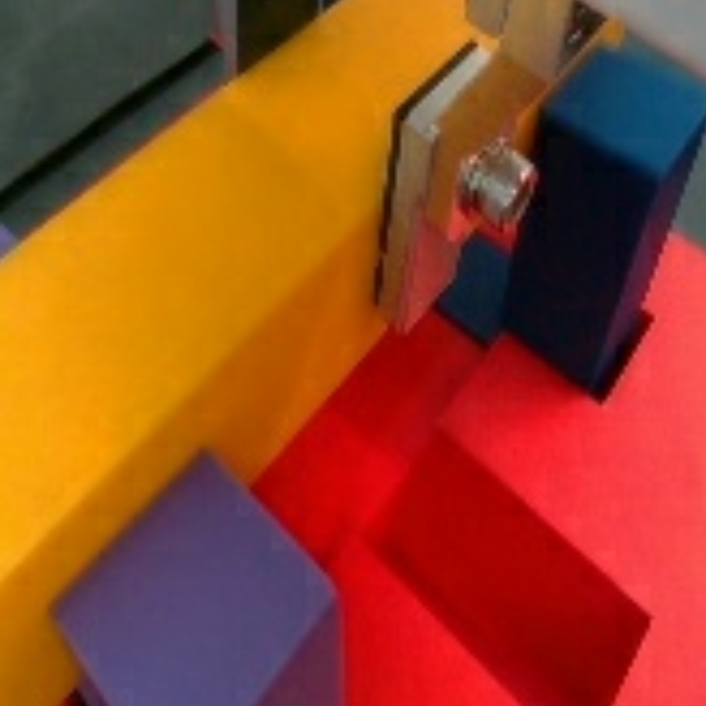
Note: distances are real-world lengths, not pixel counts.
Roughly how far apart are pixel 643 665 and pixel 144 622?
0.117m

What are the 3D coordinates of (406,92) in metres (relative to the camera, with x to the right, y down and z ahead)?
(0.010, -0.038, 0.132)

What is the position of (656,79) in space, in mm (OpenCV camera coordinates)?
(73, -49, 168)

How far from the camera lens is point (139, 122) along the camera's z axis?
34.1 centimetres

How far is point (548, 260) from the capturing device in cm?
18.0

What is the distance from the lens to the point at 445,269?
0.430ft

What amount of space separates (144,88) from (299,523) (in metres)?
0.247

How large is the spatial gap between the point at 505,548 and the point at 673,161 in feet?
0.275

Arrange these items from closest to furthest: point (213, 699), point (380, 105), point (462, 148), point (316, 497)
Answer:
point (213, 699) → point (462, 148) → point (380, 105) → point (316, 497)

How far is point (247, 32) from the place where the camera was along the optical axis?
12.8 cm

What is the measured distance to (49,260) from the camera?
0.104m

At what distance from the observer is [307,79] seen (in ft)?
0.432

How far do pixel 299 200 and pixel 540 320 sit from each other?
0.319 ft

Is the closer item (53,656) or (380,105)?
(53,656)

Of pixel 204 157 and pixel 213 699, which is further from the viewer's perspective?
pixel 204 157

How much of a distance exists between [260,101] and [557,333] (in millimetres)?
100

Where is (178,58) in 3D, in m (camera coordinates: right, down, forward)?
(-0.094, -0.120, 0.356)

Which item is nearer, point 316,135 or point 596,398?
point 316,135

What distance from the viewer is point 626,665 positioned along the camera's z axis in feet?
0.538

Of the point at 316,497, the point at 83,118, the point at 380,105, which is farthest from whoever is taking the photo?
the point at 83,118

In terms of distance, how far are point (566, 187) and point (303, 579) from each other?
10.9cm

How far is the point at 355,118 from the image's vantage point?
127mm

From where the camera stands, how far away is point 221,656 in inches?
3.38
